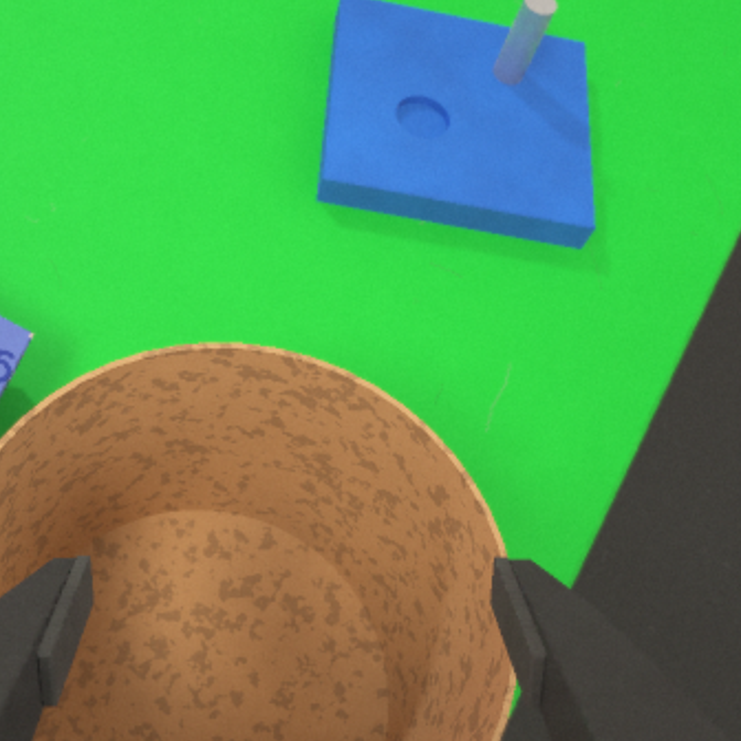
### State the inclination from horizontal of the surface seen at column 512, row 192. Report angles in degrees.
0

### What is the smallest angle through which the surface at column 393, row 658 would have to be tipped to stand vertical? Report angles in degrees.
7

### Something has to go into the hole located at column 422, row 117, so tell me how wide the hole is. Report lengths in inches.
0.8

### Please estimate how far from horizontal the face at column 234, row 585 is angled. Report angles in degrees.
0

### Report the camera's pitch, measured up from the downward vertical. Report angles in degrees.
33

